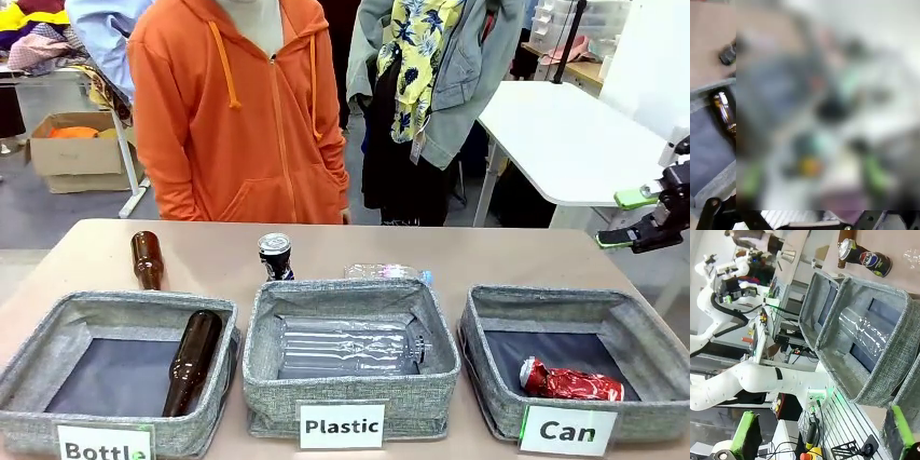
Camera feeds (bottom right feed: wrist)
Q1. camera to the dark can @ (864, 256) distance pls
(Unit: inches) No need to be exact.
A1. It's roughly 21 inches from the lens.

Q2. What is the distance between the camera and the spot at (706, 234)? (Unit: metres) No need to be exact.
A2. I'd estimate 4.50 metres.

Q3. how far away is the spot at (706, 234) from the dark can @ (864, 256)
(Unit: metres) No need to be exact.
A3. roughly 5.10 metres

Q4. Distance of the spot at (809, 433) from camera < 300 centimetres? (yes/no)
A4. yes

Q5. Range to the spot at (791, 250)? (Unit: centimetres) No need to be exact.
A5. The spot at (791, 250) sits about 216 centimetres away.

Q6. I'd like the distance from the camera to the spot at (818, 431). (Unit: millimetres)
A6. Approximately 997 millimetres.

